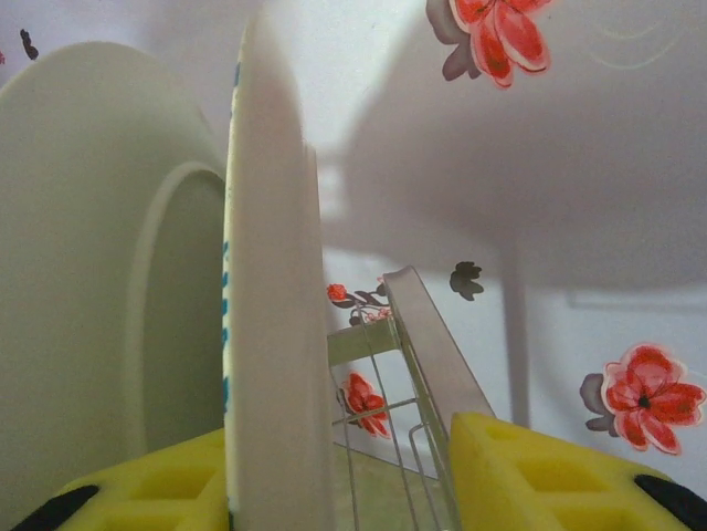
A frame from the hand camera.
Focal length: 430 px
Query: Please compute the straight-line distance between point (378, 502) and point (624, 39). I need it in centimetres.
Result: 57 centimetres
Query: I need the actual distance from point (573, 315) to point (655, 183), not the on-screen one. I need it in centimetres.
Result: 12 centimetres
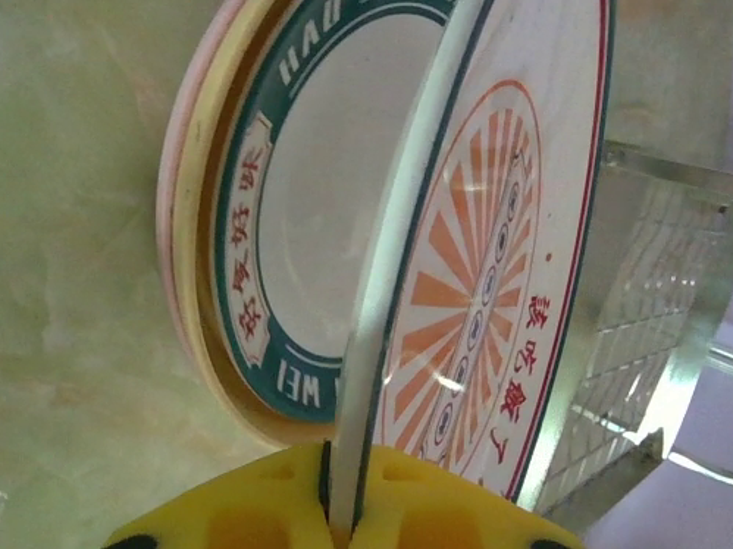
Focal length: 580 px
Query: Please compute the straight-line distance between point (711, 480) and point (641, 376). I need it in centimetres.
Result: 42 centimetres
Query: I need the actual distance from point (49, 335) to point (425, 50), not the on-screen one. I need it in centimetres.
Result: 16 centimetres
